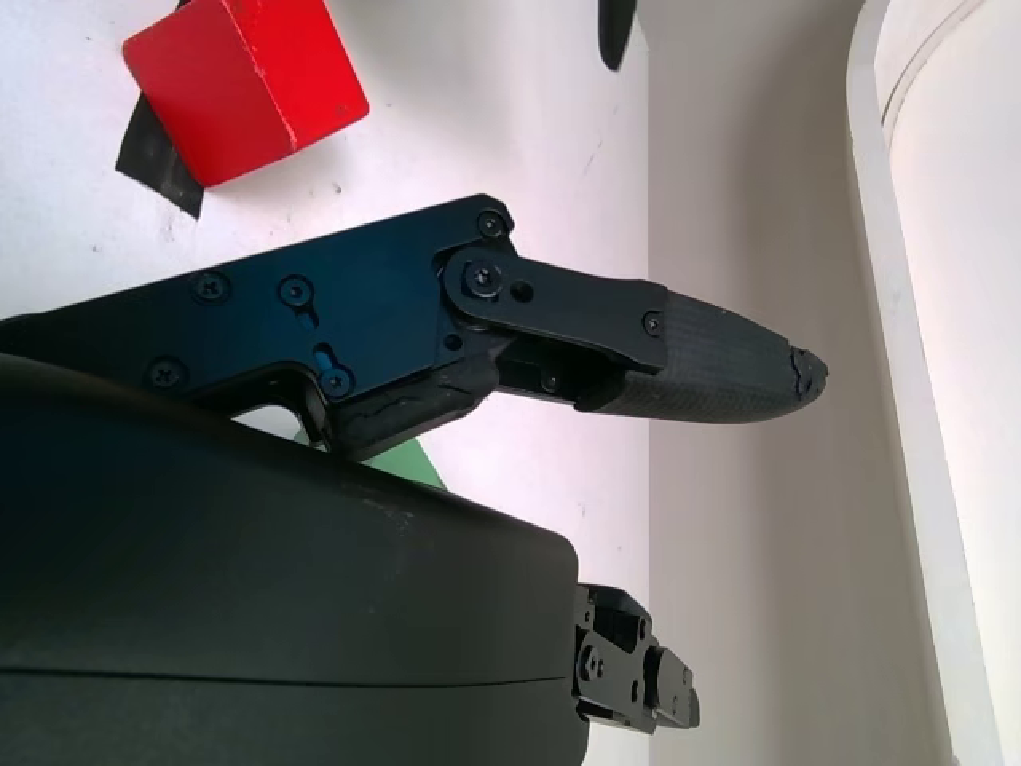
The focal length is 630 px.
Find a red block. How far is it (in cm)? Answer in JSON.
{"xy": [249, 80], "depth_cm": 18.6}
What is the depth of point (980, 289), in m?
0.814
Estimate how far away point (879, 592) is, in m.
0.667
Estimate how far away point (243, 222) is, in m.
0.230
